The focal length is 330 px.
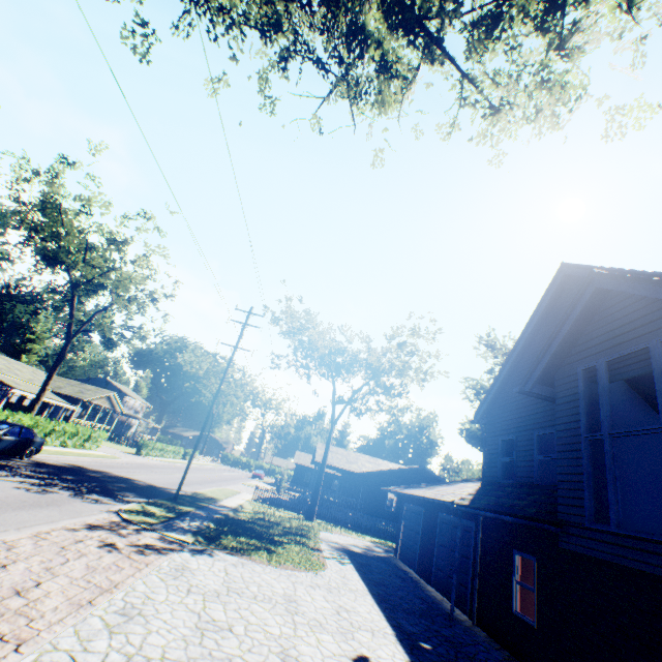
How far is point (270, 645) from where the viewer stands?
6.25m

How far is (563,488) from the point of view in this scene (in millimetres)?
7582

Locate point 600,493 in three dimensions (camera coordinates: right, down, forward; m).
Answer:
(6.19, 3.75, 7.61)

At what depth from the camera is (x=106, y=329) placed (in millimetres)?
31609

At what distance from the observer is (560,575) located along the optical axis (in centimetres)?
838

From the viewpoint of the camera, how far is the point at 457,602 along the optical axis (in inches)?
492

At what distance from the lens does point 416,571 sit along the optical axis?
16.5m

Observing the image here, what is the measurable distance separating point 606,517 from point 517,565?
398cm

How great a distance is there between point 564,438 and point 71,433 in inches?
1330

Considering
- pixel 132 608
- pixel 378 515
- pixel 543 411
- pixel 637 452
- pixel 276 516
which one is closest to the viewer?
pixel 132 608

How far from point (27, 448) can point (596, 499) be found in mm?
24197

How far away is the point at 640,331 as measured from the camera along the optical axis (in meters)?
6.74

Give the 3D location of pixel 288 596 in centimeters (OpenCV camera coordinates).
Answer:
(-116, 717, 895)

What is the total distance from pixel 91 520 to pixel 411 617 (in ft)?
34.2

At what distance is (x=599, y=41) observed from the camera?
8211mm

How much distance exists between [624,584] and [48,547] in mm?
12569

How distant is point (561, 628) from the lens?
26.1 ft

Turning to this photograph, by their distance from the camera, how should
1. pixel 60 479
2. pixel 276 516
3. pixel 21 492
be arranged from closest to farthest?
pixel 21 492
pixel 60 479
pixel 276 516

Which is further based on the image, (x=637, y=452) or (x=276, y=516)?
(x=276, y=516)

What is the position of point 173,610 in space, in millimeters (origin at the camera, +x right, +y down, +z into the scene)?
(-3114, 5524, 6535)

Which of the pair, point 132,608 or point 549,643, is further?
point 549,643

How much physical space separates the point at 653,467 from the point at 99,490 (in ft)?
79.0
